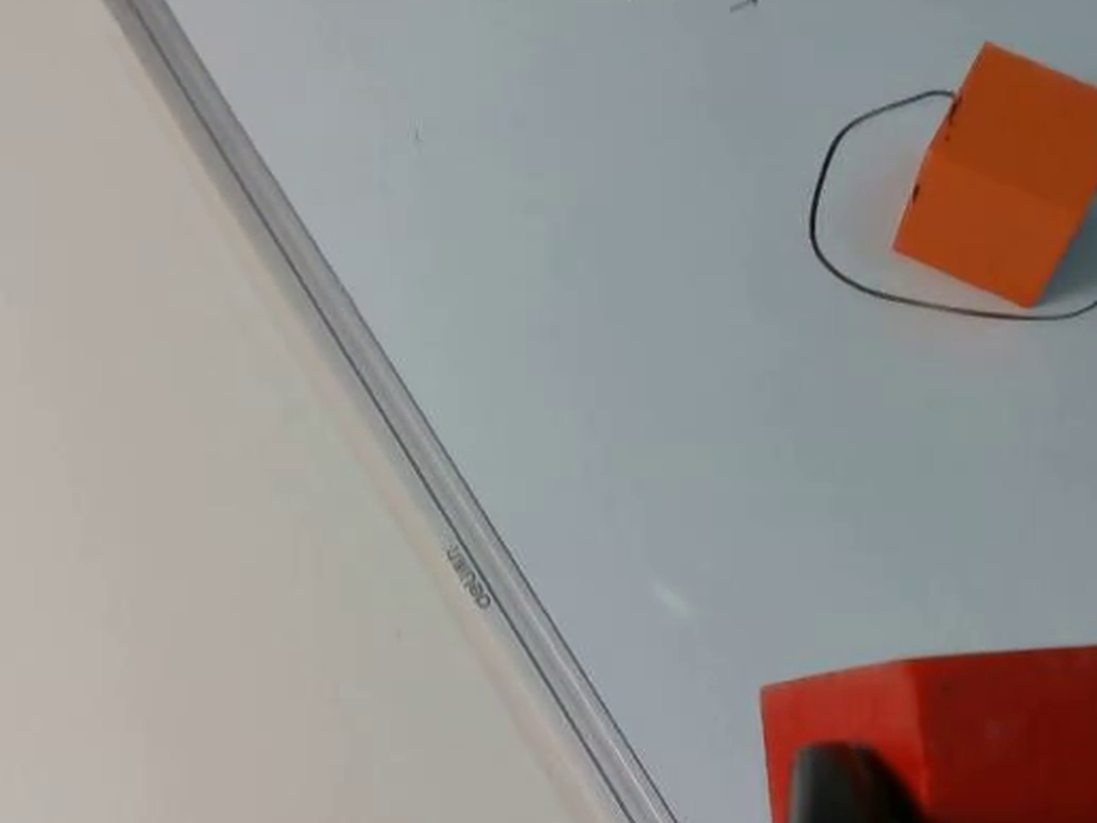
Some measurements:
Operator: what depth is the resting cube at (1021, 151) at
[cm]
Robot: ~39.5cm
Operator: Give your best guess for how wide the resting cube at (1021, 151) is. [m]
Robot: ~0.050m
